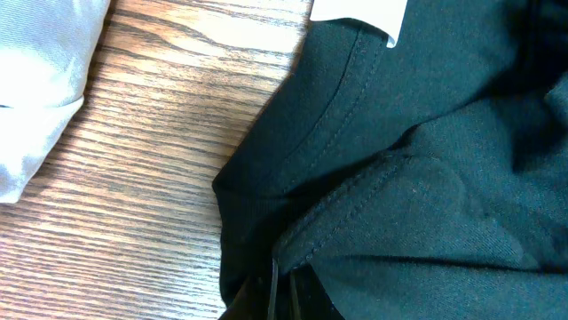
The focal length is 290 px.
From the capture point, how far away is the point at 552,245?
12.0 centimetres

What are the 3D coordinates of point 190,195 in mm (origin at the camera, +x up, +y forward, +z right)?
(-14, 120, -39)

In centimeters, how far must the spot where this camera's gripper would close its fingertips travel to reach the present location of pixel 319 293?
3.2

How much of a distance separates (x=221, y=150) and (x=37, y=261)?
93 millimetres

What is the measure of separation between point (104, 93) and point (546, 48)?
0.582 feet

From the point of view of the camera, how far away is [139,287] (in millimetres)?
124

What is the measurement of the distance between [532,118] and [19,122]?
7.22 inches

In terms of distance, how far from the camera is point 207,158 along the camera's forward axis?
0.119 m

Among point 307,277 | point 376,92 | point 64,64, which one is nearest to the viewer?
point 307,277

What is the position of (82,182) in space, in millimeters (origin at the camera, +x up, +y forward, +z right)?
(-9, 119, -84)

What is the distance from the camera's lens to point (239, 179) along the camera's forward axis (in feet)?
0.386

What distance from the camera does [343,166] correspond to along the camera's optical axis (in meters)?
0.118

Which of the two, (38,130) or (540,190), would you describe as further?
(540,190)

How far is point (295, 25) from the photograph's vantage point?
0.114 meters

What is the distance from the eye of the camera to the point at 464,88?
0.380 ft

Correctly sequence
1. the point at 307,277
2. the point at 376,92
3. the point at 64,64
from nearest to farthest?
the point at 307,277 < the point at 64,64 < the point at 376,92

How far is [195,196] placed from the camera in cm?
12.0

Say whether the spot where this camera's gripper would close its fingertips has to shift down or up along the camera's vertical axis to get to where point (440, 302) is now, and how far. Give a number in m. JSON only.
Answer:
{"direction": "down", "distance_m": 0.026}

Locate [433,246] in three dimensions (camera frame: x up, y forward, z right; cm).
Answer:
(-3.5, 11.9, 6.2)

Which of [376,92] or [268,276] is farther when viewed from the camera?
[376,92]

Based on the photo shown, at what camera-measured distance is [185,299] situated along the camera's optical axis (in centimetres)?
12.4

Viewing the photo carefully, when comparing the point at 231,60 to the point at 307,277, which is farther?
the point at 231,60

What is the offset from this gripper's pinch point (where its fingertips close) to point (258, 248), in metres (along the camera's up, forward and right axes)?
(-0.002, 0.021, -0.010)

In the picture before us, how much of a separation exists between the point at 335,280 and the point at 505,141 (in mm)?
90

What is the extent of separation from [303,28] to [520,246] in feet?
0.419

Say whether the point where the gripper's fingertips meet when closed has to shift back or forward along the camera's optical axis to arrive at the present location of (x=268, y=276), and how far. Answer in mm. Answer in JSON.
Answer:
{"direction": "back", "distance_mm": 22}

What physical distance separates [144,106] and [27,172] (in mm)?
45
